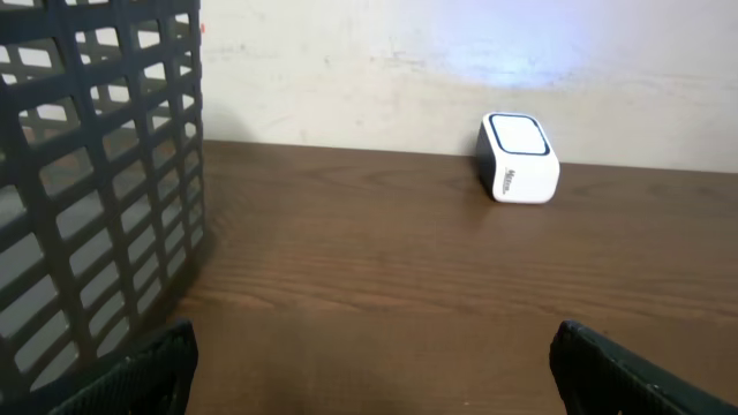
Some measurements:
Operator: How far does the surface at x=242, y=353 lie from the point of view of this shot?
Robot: 27.8 cm
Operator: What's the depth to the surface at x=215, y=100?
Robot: 58.1 cm
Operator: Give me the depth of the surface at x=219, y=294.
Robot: 32.6 cm
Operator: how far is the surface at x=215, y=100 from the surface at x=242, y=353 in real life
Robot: 43.5 cm
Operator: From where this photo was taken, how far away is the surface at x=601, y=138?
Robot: 62.0 cm
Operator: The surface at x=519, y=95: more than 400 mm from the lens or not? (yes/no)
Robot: Yes
